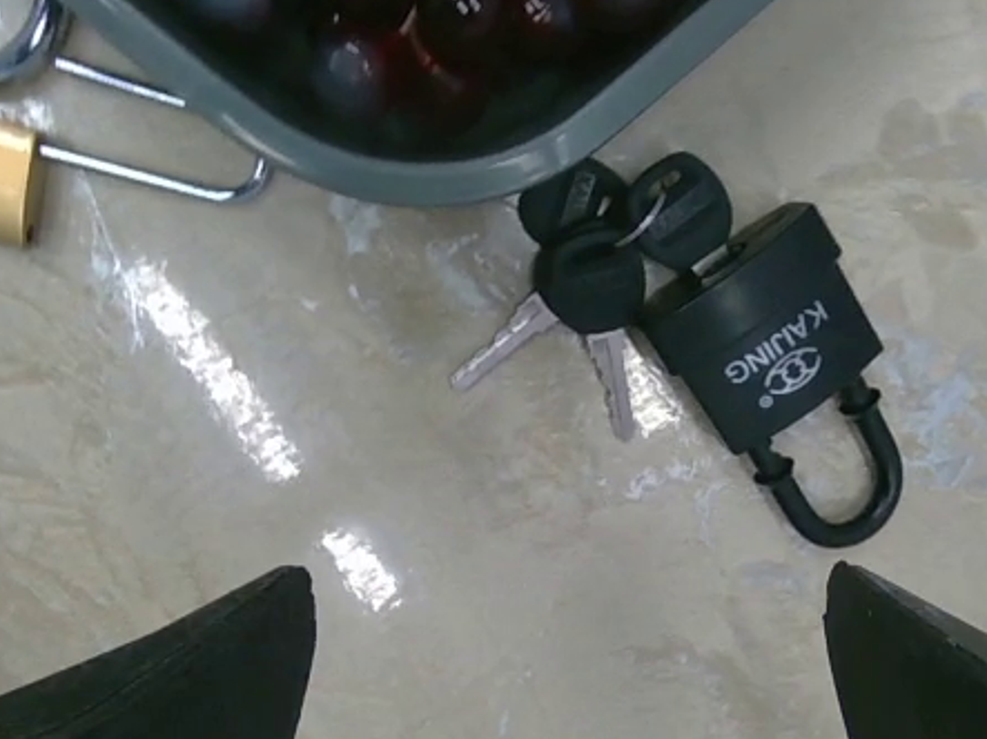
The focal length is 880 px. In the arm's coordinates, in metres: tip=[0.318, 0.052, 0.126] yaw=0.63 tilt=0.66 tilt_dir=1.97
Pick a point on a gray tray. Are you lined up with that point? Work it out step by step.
Gray tray: at (546, 125)
Going straight down, the gripper lands at: (506, 448)
Error right in the picture ≈ 0.005 m
Error up in the picture ≈ 0.081 m
Picture right, in the arm's axes = (cos(yaw), sin(yaw)) = (cos(0.63), sin(0.63)) = (0.808, 0.589)
Picture up, in the arm's axes = (-sin(yaw), cos(yaw)) = (-0.589, 0.808)
Move = error right × picture right + error up × picture up = 0.005 × (0.808, 0.589) + 0.081 × (-0.589, 0.808) = (-0.044, 0.068) m
Target = tip + move = (0.318, 0.052) + (-0.044, 0.068) = (0.274, 0.120) m
Length of the move = √((-0.044)² + 0.068²) = 0.081 m
Lined up (within 0.02 m)? 0.081 ≥ 0.02, so no
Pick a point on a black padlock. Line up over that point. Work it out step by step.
Black padlock: at (769, 337)
Going straight down, the gripper lands at: (506, 448)
Error right in the picture ≈ 0.068 m
Error up in the picture ≈ 0.034 m
Picture right, in the arm's axes = (cos(yaw), sin(yaw)) = (cos(0.63), sin(0.63)) = (0.808, 0.589)
Picture up, in the arm's axes = (-sin(yaw), cos(yaw)) = (-0.589, 0.808)
Move = error right × picture right + error up × picture up = 0.068 × (0.808, 0.589) + 0.034 × (-0.589, 0.808) = (0.035, 0.068) m
Target = tip + move = (0.318, 0.052) + (0.035, 0.068) = (0.353, 0.120) m
Length of the move = √(0.035² + 0.068²) = 0.076 m
Lined up before moving (within 0.02 m)? 0.076 ≥ 0.02, so no
